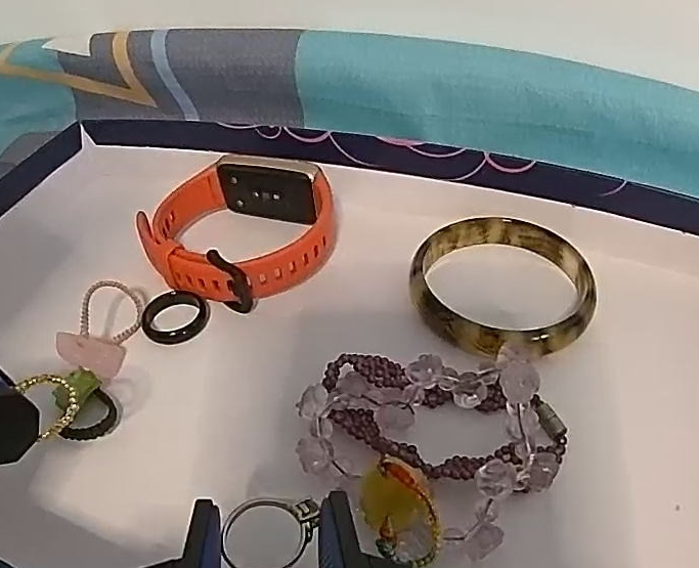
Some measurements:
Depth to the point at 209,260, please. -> Approximately 196 mm
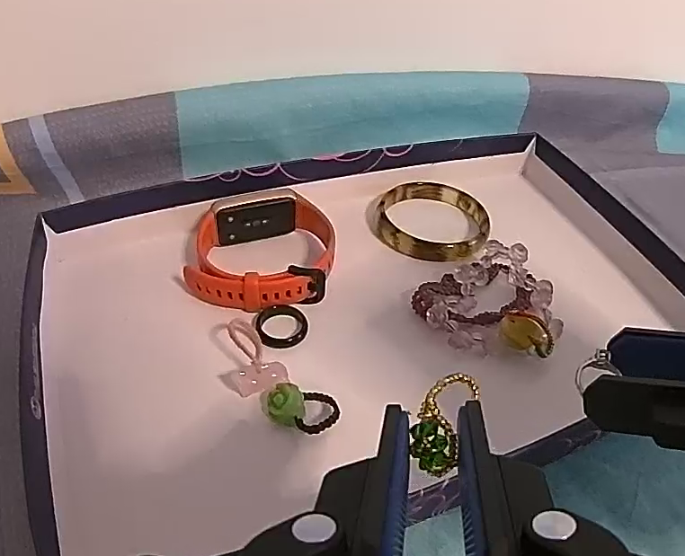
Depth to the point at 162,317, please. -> Approximately 236 mm
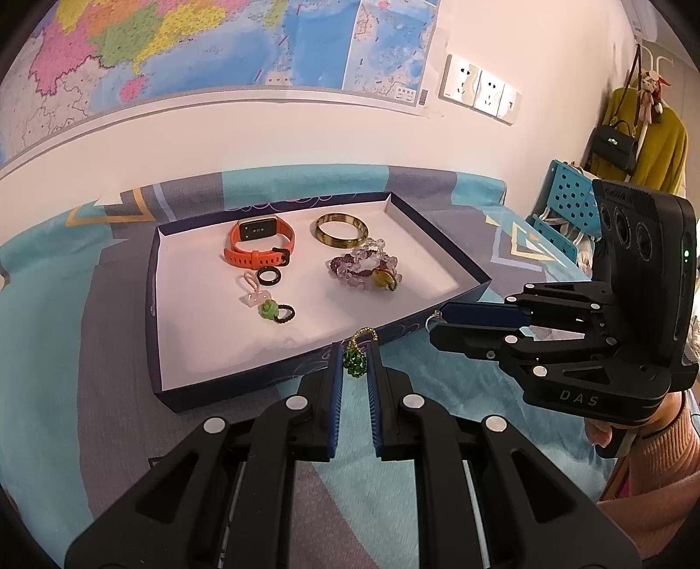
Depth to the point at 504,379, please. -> Approximately 196 mm
